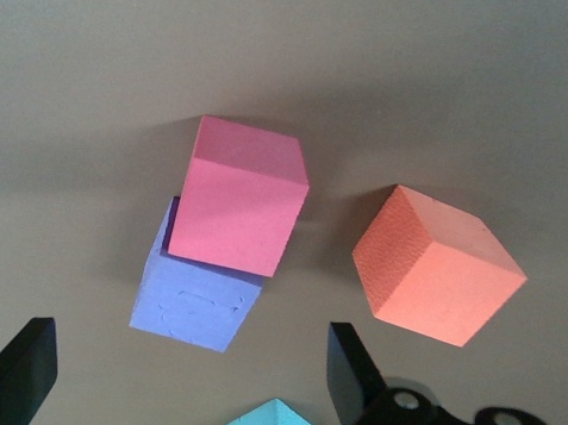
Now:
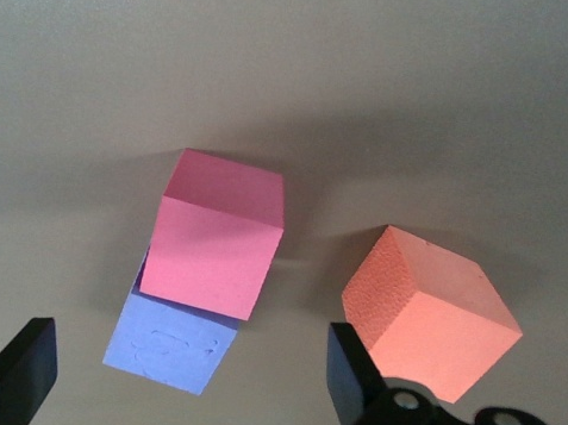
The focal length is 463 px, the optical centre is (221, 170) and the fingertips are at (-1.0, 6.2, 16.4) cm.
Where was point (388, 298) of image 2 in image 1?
[403, 250]
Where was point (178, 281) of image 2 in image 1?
[205, 241]
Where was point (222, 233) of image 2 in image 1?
[248, 193]
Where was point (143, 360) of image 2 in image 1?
[169, 320]
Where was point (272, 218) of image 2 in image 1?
[296, 176]
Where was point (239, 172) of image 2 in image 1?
[258, 136]
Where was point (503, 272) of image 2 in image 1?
[505, 224]
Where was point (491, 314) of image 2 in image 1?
[498, 262]
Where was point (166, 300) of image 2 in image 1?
[193, 261]
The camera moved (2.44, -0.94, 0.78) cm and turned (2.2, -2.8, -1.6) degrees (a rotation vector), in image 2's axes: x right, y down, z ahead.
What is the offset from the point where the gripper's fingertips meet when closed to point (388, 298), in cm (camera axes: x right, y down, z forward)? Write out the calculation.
Match in image 1: (403, 250)
Lens distortion: small
With the camera's turn undone = (403, 250) rotated by (-2.2, 2.8, 1.6) degrees = (429, 276)
Disparity in x = 429 − 388 = 41 px
Pixels from centre = 429 − 221 = 208 px
Depth = (focal length × move right − pixels from centre × move ahead) / disparity = (463 × 2.44 − 208 × 0.78) / 41 = (1129.72 − 162.24) / 41 = 967.48 / 41 = 23.6 cm
Right of the camera = (x − centre x) × depth / focal length = (388 − 221) × 23.6 / 463 = 8.5 cm
Down from the camera = (y − centre y) × depth / focal length = (298 − 170) × 23.6 / 463 = 6.5 cm
From the fingertips = (right, down, depth) − fingertips = (8.5, 6.5, 23.6) − (-1.0, 6.2, 16.4) = (9.5, 0.3, 7.2) cm
Is that point where the fingertips would close? no
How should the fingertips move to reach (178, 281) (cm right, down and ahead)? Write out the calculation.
Match in image 1: (205, 241)
Lens distortion: small
With the camera's turn undone = (205, 241) rotated by (-2.2, 2.8, 1.6) degrees = (225, 259)
Disparity in x = 225 − 178 = 47 px
Pixels from centre = 225 − 221 = 4 px
Depth = (focal length × move right − pixels from centre × move ahead) / disparity = (463 × 2.44 − 4 × 0.78) / 47 = (1129.72 − 3.12) / 47 = 1126.6 / 47 = 24.0 cm
Right of the camera = (x − centre x) × depth / focal length = (178 − 221) × 24.0 / 463 = -2.2 cm
Down from the camera = (y − centre y) × depth / focal length = (281 − 170) × 24.0 / 463 = 5.8 cm
From the fingertips = (right, down, depth) − fingertips = (-2.2, 5.8, 24.0) − (-1.0, 6.2, 16.4) = (-1.2, -0.4, 7.6) cm
Is that point where the fingertips would close? no
